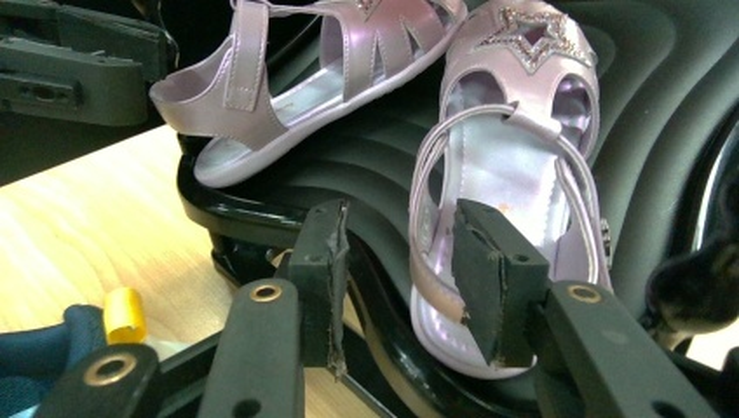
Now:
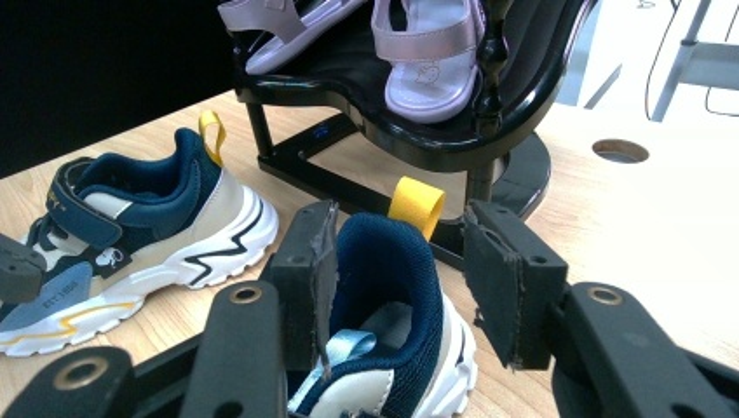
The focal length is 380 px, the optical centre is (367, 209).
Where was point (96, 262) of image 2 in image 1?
out of view
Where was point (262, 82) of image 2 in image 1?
[218, 206]
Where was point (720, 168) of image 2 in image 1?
out of view
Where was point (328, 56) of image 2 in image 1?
[316, 164]
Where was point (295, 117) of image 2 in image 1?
hidden
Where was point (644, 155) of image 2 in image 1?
hidden
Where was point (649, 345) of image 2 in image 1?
on the gripper
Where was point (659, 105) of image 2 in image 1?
hidden
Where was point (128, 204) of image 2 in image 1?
out of view
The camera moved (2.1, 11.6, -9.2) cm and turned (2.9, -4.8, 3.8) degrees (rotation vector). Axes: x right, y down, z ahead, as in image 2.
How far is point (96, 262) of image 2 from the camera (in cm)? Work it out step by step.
Match in image 1: out of view, so can't triangulate
Depth ~ 23.8 cm
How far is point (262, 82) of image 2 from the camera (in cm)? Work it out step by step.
Match in image 1: (218, 206)
Lens distortion: small
Corrected for the turn = (218, 206) rotated by (-2.9, 4.8, -3.8) degrees = (254, 234)
Shift in y = 234 - 82 = 152 px
Pixels from centre = 234 - 209 = 25 px
Depth = (focal length * move down - pixels from centre * move ahead) / shift = (380 * 11.6 - 25 * (-9.2)) / 152 = (4408 - (-230)) / 152 = 4638 / 152 = 30.5 cm
